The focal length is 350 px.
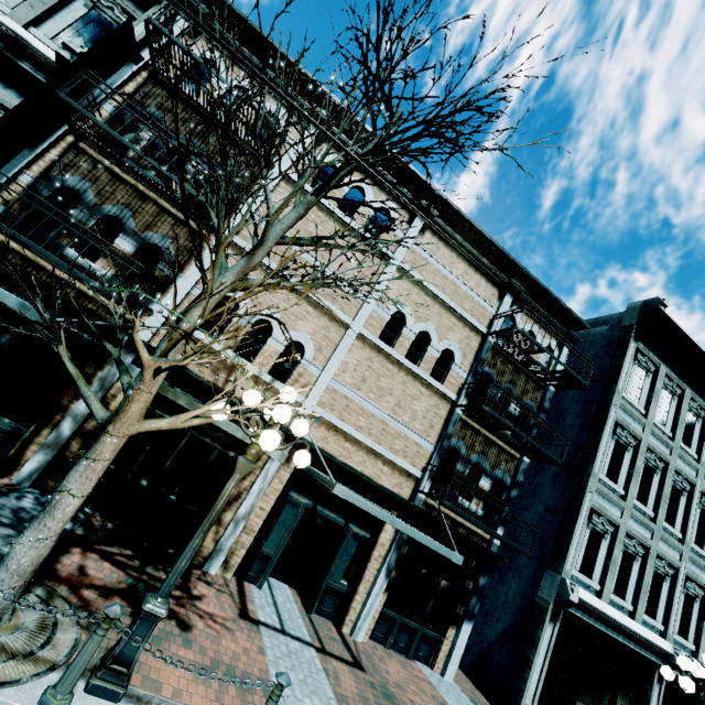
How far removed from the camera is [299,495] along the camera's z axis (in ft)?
29.0

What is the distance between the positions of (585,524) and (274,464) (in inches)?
379

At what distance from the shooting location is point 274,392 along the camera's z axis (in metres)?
8.77

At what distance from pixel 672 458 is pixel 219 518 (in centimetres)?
1494

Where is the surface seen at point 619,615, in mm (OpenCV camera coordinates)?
(7809, 7680, 10305)

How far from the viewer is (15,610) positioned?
397 centimetres

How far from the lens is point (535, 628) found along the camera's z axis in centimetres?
959

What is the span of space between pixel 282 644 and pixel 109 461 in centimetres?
490

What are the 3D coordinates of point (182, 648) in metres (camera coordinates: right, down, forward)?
(-2.39, 4.15, 4.95)

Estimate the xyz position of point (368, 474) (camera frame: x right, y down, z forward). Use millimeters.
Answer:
(425, 3237, 9375)

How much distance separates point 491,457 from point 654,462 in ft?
20.8

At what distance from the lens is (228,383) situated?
8391 mm

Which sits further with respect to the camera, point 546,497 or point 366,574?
point 546,497

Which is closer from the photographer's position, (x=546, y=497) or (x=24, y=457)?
(x=24, y=457)

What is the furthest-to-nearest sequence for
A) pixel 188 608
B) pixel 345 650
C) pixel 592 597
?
pixel 592 597
pixel 345 650
pixel 188 608

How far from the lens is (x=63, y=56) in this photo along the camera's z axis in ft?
23.2

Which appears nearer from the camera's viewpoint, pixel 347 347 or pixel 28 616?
pixel 28 616

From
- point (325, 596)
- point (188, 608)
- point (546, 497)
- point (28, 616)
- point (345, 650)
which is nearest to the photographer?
point (28, 616)

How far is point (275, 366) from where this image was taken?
903cm

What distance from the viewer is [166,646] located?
4824mm

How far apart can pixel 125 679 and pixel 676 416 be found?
673 inches

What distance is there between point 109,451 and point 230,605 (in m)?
4.61

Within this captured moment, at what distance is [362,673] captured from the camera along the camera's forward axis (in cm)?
716
